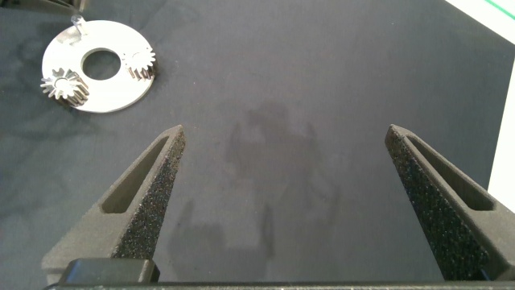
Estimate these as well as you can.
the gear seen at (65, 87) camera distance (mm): 312
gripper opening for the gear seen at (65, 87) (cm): 5
